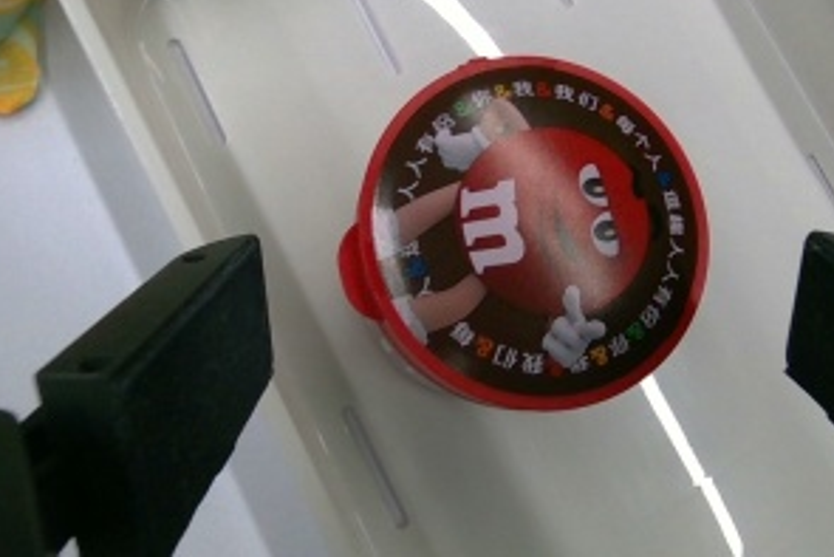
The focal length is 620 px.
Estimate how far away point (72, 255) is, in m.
0.162
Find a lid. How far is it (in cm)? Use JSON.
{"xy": [521, 258], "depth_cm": 10.3}
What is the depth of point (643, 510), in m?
0.176
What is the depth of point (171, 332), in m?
0.066
